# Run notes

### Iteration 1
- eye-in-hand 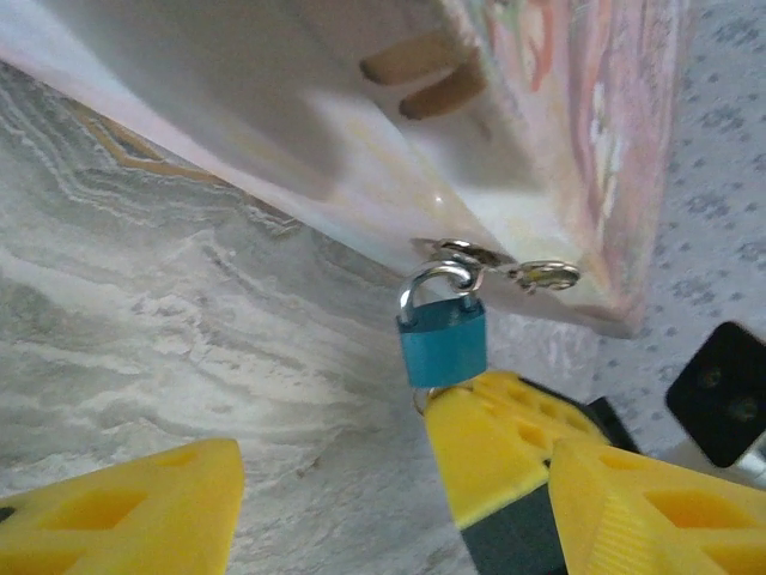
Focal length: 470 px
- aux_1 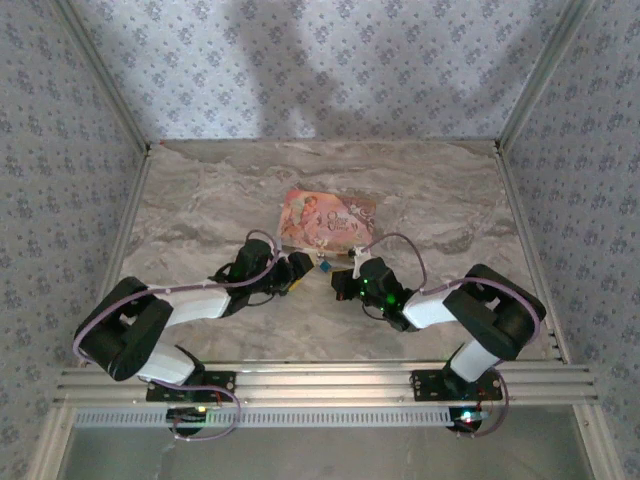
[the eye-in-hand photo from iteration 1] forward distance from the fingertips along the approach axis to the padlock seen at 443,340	4 cm

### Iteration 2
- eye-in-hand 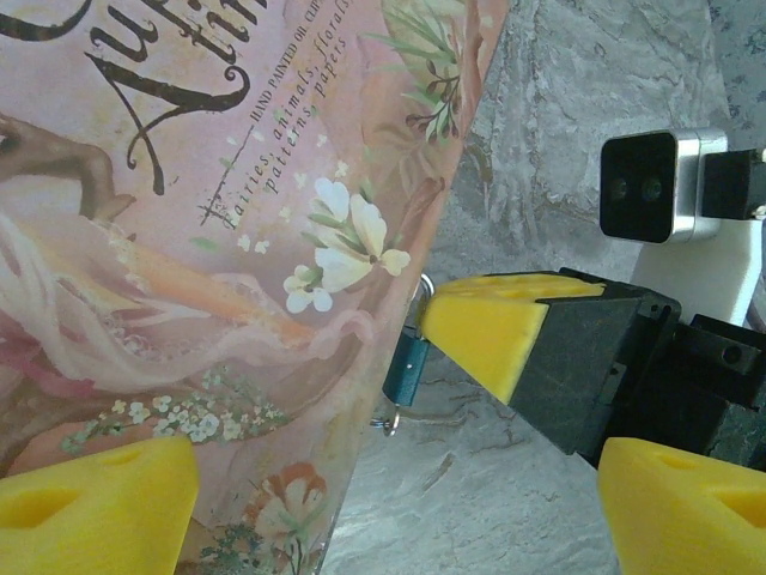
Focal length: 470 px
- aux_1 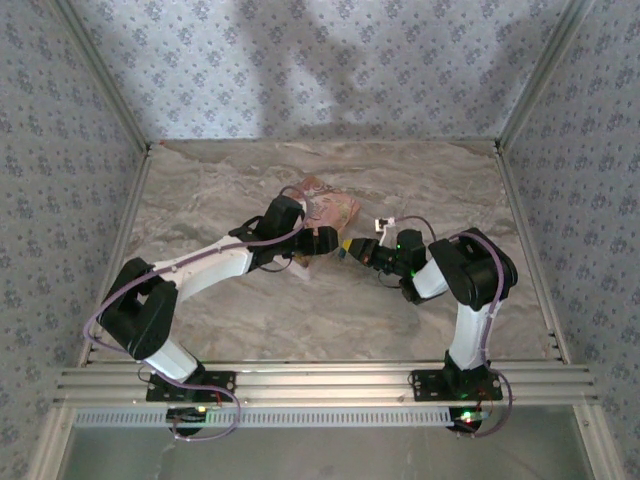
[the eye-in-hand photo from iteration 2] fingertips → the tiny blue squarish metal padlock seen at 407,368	8 cm
